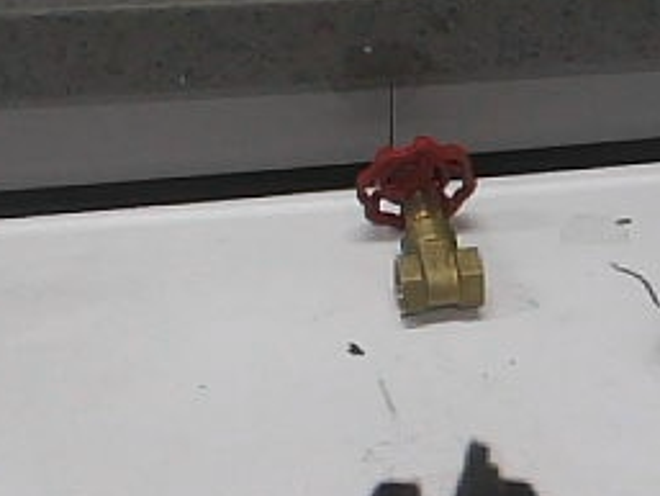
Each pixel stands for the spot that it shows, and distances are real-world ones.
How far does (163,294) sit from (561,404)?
171 millimetres

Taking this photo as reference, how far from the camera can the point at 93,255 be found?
0.549 metres

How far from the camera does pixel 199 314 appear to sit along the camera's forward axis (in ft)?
1.684

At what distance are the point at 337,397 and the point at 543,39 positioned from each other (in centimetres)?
18.8

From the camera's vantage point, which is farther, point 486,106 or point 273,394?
point 486,106

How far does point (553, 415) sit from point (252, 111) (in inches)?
7.76

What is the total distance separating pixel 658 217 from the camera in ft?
1.834

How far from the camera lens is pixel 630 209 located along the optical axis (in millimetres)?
563

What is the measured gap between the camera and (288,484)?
437 millimetres

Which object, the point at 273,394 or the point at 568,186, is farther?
the point at 568,186

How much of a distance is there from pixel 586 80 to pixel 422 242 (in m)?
0.127

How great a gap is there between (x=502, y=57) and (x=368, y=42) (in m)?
0.061

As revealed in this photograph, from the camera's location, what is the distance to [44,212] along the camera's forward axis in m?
0.576

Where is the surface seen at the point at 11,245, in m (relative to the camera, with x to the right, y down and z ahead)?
(-0.135, -0.001, 0.556)

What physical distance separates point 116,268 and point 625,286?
0.700ft

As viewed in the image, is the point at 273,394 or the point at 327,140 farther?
the point at 327,140

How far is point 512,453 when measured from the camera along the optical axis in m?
0.445

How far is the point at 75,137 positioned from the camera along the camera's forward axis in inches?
22.10

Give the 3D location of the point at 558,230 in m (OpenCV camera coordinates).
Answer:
(0.101, -0.008, 0.552)

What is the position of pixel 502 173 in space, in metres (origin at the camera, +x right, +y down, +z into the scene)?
(0.081, -0.035, 0.592)

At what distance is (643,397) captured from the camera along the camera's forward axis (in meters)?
0.464
